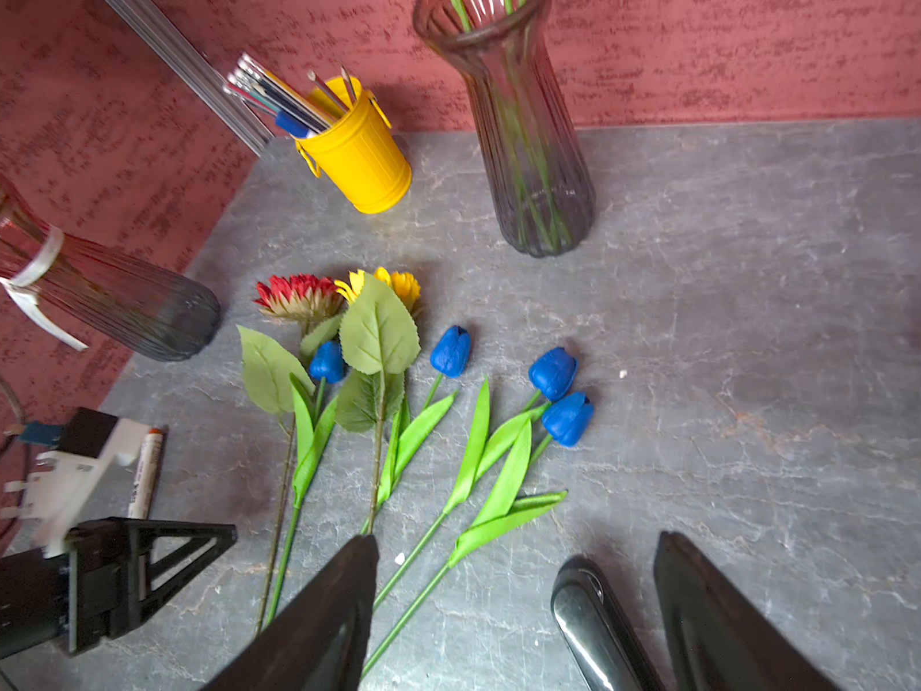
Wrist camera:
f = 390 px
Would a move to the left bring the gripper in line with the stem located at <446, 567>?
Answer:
Yep.
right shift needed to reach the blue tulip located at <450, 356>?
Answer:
Nope.
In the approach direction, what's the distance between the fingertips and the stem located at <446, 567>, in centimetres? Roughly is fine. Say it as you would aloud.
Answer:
Fourteen centimetres.
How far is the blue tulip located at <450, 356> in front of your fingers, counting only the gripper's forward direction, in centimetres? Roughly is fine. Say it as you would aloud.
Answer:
Twenty-six centimetres.
